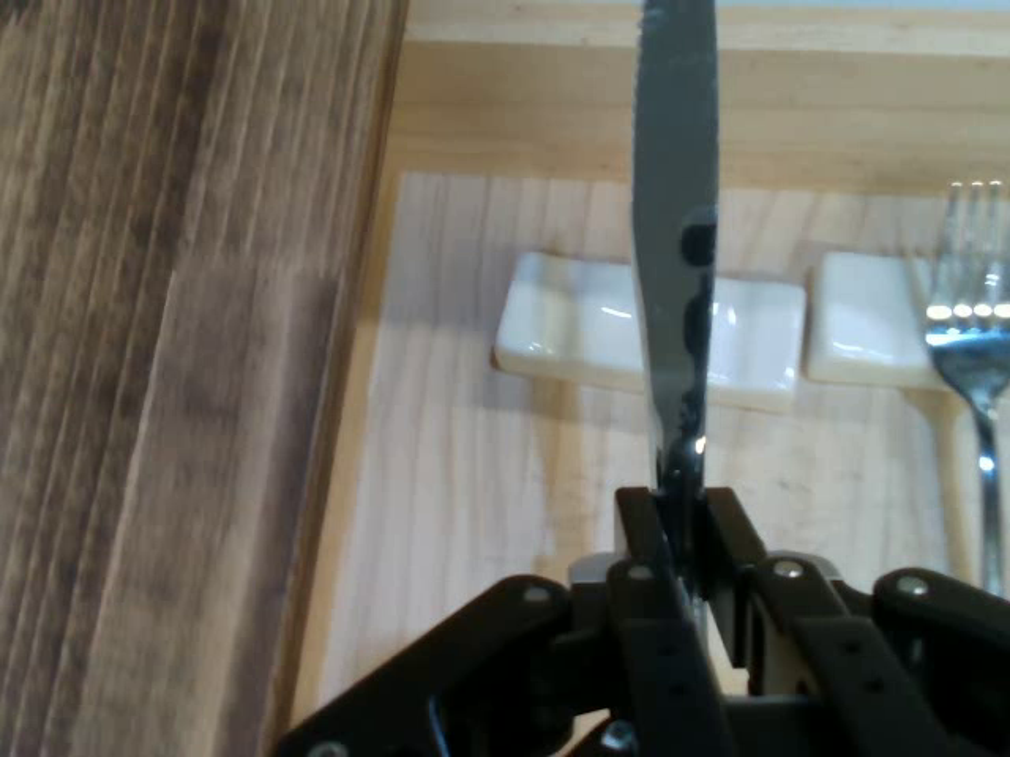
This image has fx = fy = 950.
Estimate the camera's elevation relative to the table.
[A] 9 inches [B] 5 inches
[A]
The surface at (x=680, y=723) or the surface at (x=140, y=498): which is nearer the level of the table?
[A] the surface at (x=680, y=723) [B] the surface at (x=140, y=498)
[B]
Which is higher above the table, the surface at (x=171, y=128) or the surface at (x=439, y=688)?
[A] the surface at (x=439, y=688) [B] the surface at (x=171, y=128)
[A]
